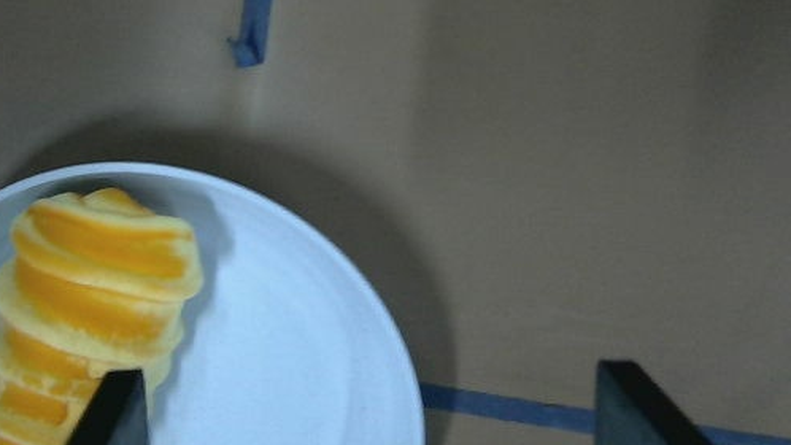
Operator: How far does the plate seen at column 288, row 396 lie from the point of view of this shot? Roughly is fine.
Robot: It's about 29 centimetres away.
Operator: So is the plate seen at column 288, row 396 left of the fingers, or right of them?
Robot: The answer is left.
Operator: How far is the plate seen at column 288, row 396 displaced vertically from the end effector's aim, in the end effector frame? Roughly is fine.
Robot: That's 6 centimetres down, gripper frame.
